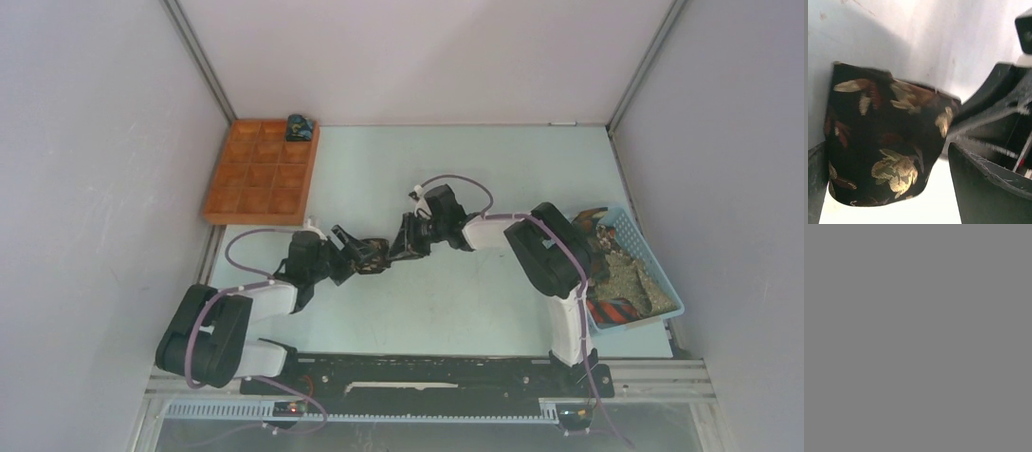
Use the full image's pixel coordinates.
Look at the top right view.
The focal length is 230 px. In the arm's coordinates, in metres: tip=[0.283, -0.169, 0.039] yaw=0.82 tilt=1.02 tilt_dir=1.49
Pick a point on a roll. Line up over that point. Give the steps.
Roll: pixel (883, 141)
Going straight down, the gripper lands at: (888, 147)
Gap right in the image: about -0.014 m
Gap up in the image: about 0.011 m
Image right, in the arm's axes = (cos(yaw), sin(yaw)) = (cos(0.82), sin(0.82)) = (0.682, 0.731)
Image up, in the arm's axes = (-sin(yaw), cos(yaw)) = (-0.731, 0.682)
Move = gap right * image right + gap up * image up = -0.014 * (0.682, 0.731) + 0.011 * (-0.731, 0.682) = (-0.018, -0.003) m
New position = tip + move = (0.283, -0.169) + (-0.018, -0.003) = (0.265, -0.172) m
Distance to move = sqrt((-0.018)^2 + (-0.003)^2) = 0.018 m
Lined up before moving (within 0.02 m)? 0.018 < 0.02, so yes
